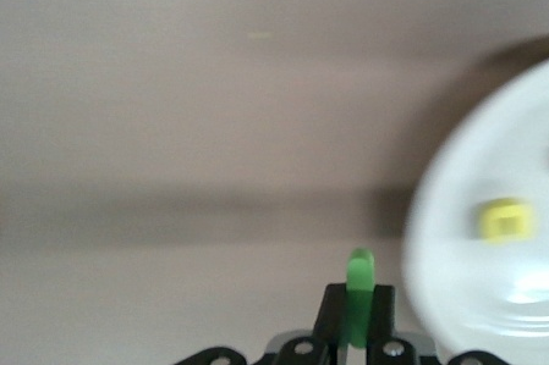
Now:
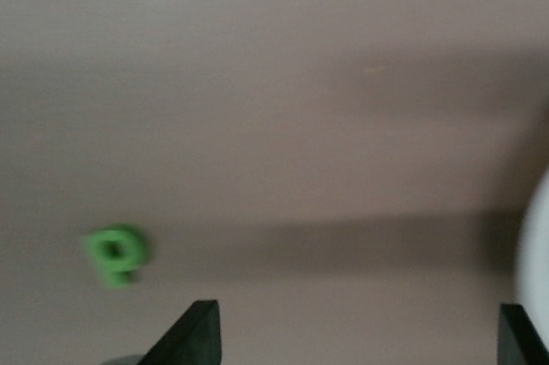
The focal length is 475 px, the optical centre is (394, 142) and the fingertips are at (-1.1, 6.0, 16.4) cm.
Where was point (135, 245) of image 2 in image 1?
out of view
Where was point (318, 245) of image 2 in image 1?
[193, 214]
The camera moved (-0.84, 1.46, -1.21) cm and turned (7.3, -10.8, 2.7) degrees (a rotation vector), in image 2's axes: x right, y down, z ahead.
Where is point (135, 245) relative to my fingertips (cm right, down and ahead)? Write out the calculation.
Same point in image 1: out of view, so can't triangulate
Estimated depth: about 23.6 cm
Right of the camera: about -13.0 cm
Down from the camera: about 5.2 cm
From the fingertips = (right, down, depth) - fingertips = (-13.0, 5.2, 23.6) - (-1.1, 6.0, 16.4) = (-11.9, -0.8, 7.2) cm
Between the fingers? no
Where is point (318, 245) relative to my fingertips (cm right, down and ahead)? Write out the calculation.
Same point in image 1: (193, 214)
Lens distortion: small
With the camera's turn undone = (193, 214) rotated by (-7.3, 10.8, -2.7) degrees = (293, 279)
Parallax in y = 279 - 245 = 34 px
Pixels from centre = 279 - 142 = 137 px
Depth = (focal length * move down - pixels from centre * move ahead) / parallax = (475 * 1.46 - 137 * (-1.21)) / 34 = (693.5 - (-165.77)) / 34 = 859.27 / 34 = 25.3 cm
Right of the camera = (x - centre x) * depth / focal length = (318 - 394) * 25.3 / 475 = -4.0 cm
Down from the camera = (y - centre y) * depth / focal length = (245 - 142) * 25.3 / 475 = 5.5 cm
From the fingertips = (right, down, depth) - fingertips = (-4.0, 5.5, 25.3) - (-1.1, 6.0, 16.4) = (-2.9, -0.5, 8.9) cm
Between the fingers? no
